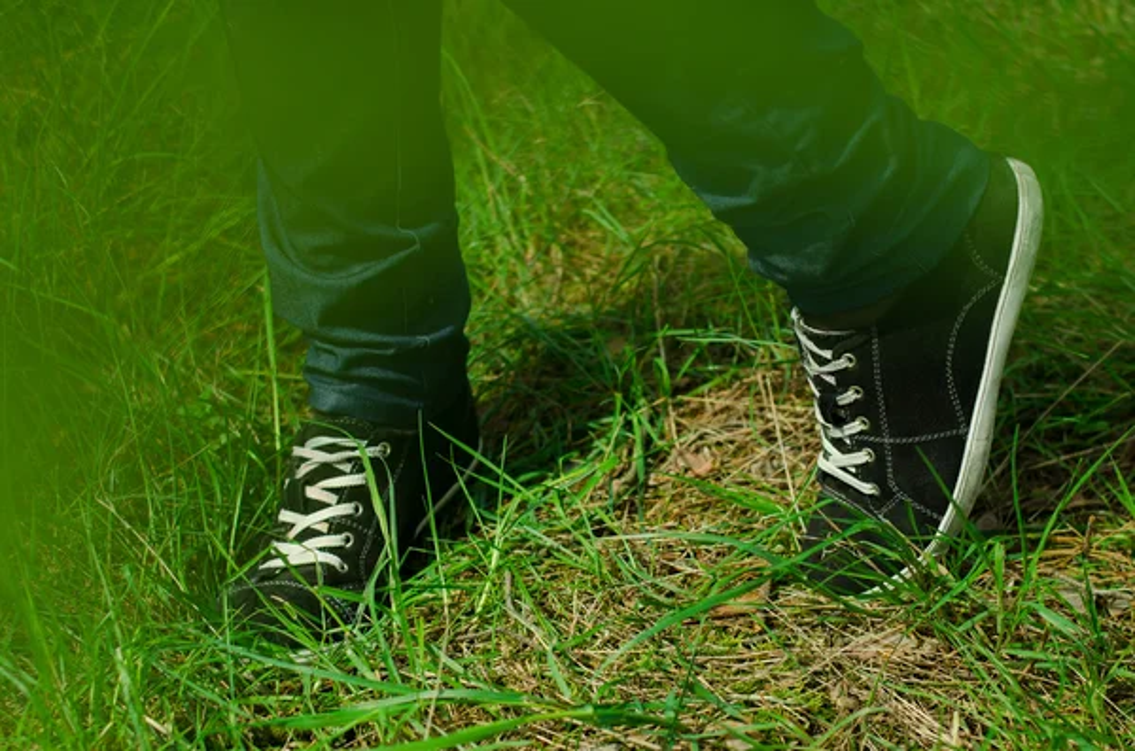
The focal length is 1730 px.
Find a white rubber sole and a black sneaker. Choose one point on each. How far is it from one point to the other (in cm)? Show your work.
White rubber sole: at (994, 360), depth ≈ 92.4 cm
Black sneaker: at (918, 398), depth ≈ 92.8 cm
Difference across the image ≈ 4.4 cm
Depth difference = 92.8 - 92.4 = 0.4 cm
Total distance = sqrt(difference across the image^2 + depth difference^2) = sqrt(4.4^2 + 0.4^2) = 4.4 cm
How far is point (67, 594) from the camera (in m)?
0.94
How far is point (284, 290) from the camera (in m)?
0.95
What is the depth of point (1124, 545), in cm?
94.5
